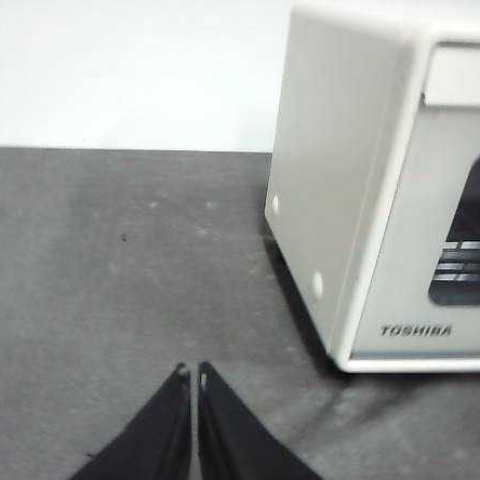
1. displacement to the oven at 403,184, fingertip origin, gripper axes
Looks like 3.8in to the right, 0.9in up and 4.8in forward.
